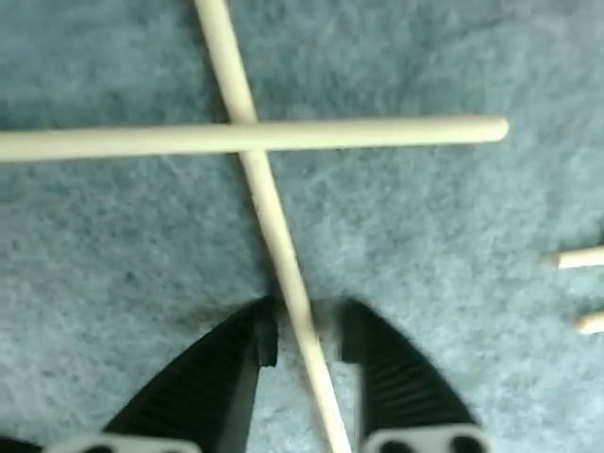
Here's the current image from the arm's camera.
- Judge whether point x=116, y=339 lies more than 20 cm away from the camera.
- No
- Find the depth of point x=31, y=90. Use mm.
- 92 mm from the camera.
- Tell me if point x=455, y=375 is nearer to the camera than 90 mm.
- No
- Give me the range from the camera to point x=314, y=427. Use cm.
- Somewhere near 15.1 cm.
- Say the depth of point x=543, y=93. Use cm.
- Estimated at 10.3 cm.
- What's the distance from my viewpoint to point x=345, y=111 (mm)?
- I'd estimate 101 mm.
